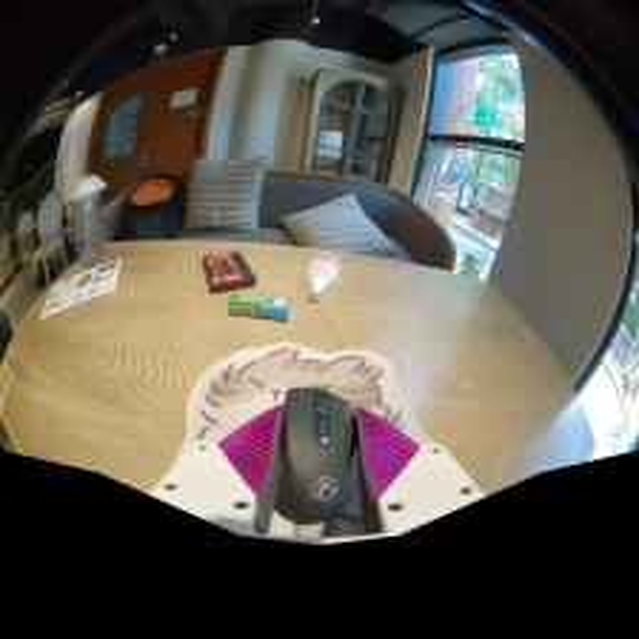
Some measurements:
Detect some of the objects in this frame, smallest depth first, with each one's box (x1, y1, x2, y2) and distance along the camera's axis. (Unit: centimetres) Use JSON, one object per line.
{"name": "beige mouse pad", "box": [177, 342, 431, 456], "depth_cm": 24.4}
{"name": "green and blue box", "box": [228, 294, 291, 322], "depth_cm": 33.6}
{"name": "black and red box", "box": [203, 251, 257, 294], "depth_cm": 39.9}
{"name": "clear plastic bottle", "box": [305, 251, 339, 302], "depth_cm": 43.8}
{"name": "black and orange bag", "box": [117, 174, 180, 240], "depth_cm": 94.1}
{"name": "striped pillow", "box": [183, 157, 265, 231], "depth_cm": 111.9}
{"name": "striped pillow", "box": [280, 194, 394, 254], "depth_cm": 117.8}
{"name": "grey sofa", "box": [103, 171, 454, 271], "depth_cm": 124.9}

